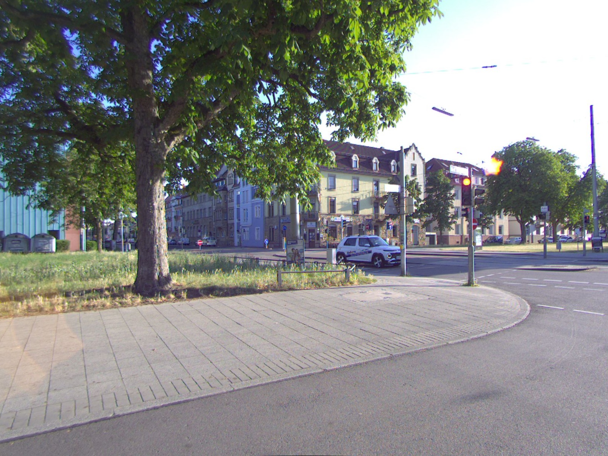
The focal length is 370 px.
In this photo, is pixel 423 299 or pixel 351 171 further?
pixel 351 171

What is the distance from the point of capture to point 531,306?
742cm

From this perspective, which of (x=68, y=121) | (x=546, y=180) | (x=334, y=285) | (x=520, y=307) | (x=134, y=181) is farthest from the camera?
(x=546, y=180)

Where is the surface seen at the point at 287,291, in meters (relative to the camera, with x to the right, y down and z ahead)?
(-0.37, 1.36, 8.29)

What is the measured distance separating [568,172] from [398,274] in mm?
64873

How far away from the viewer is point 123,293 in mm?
7340

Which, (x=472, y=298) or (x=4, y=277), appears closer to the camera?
(x=472, y=298)

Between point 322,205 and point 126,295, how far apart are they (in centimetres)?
4950

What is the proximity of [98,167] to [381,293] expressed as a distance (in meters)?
9.79

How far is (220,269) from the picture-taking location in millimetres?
12539

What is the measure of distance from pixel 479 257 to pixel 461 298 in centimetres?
1481

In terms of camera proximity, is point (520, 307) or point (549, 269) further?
point (549, 269)

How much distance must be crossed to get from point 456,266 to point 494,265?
5.29 feet

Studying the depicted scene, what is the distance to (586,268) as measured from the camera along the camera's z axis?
1444 centimetres

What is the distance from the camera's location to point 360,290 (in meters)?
8.58

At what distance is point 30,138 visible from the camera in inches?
428

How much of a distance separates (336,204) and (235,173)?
149 ft

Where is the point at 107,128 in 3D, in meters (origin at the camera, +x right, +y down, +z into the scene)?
(-4.41, -2.15, 8.49)

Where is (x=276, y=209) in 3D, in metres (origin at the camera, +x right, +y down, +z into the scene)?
(-4.61, -2.99, 62.28)

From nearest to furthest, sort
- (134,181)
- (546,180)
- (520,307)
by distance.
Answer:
1. (520,307)
2. (134,181)
3. (546,180)

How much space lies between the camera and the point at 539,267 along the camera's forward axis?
596 inches

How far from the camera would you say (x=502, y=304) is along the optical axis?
756cm

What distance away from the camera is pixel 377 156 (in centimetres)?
6419
